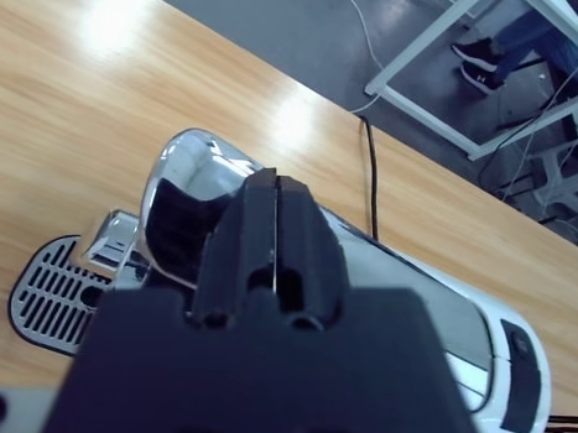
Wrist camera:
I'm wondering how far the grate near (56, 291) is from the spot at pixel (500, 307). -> That's roughly 28.8 cm.
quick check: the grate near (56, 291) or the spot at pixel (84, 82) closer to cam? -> Pretty sure it's the grate near (56, 291).
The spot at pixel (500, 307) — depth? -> Depth: 19.6 cm.
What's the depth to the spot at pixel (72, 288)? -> 26.7 cm from the camera.
